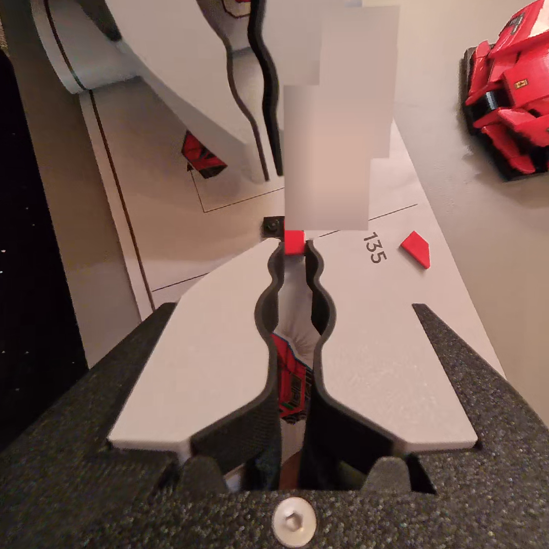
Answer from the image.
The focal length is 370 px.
Range to the point at (385, 294) (centimetres)? No need to be exact. Digits only.
=> 10
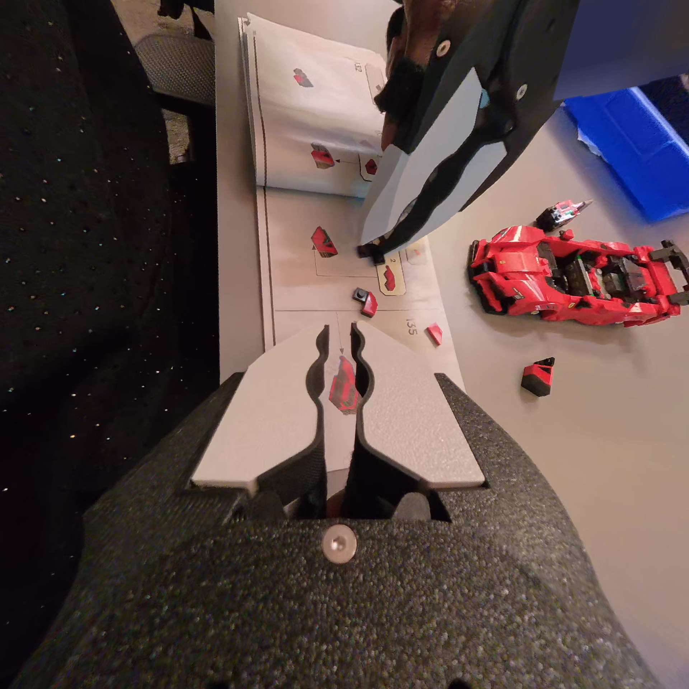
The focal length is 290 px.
Range to the point at (447, 337) (centimetres)? No need to be exact. Digits only.
=> 20
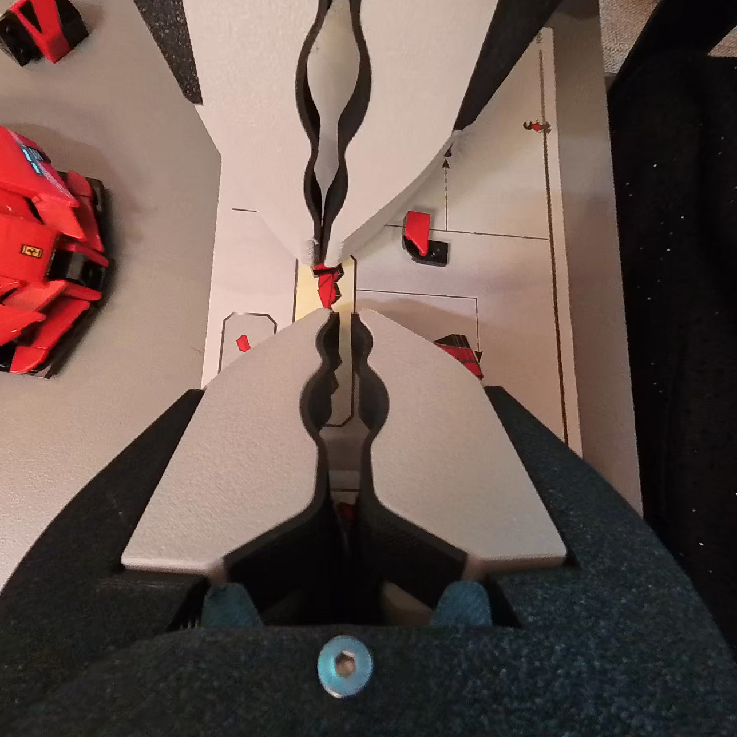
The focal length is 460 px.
Range to the point at (660, 563) (centimetres)? No need to be exact. Digits only.
=> 7
